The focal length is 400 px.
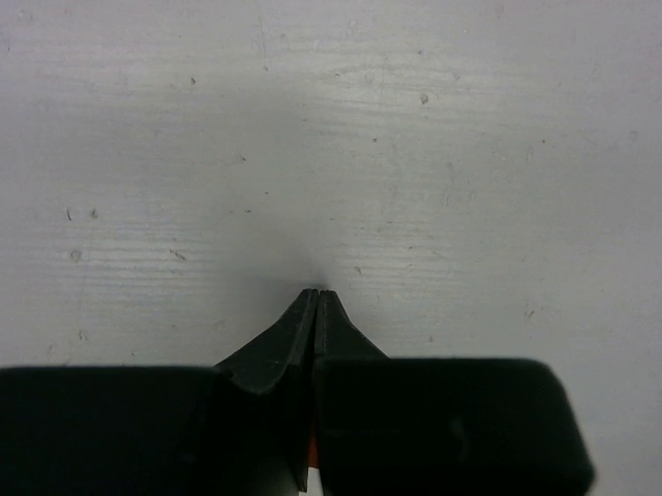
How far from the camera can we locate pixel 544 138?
0.15m

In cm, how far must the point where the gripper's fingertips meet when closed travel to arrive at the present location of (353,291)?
2.1

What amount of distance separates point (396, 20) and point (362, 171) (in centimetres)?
5.1

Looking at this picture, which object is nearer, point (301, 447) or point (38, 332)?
point (301, 447)

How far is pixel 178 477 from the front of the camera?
2.9cm

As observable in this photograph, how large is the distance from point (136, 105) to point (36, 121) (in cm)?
3.2

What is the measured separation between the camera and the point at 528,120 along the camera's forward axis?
5.90 inches

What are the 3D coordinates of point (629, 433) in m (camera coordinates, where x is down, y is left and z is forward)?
(0.093, -0.149, 0.203)

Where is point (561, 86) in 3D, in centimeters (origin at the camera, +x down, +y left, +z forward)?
(-6.1, -8.3, 14.8)

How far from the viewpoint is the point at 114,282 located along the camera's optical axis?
148 mm

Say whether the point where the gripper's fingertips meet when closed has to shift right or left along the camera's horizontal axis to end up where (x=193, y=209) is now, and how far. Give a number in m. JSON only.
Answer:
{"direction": "left", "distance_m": 0.043}

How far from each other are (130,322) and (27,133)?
0.07m

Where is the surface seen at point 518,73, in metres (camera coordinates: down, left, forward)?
(-0.064, -0.066, 0.145)

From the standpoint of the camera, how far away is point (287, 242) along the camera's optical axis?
5.97 inches

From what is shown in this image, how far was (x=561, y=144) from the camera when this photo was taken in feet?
0.51

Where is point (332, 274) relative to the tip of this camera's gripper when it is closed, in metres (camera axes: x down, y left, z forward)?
(-0.015, -0.006, 0.009)

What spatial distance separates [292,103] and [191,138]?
0.119ft

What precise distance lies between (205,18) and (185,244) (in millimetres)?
76

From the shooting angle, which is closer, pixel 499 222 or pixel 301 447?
pixel 301 447

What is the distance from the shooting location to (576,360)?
0.607 feet

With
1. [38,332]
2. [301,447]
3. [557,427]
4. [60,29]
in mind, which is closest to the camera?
[557,427]

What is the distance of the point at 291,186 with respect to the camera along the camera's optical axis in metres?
0.15

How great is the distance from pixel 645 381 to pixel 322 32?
216 millimetres

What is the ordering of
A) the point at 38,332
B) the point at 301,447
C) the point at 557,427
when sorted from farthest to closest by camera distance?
the point at 38,332
the point at 301,447
the point at 557,427

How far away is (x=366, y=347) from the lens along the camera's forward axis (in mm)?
90

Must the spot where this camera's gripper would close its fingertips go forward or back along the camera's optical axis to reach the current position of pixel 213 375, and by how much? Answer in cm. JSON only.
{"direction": "back", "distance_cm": 11.2}
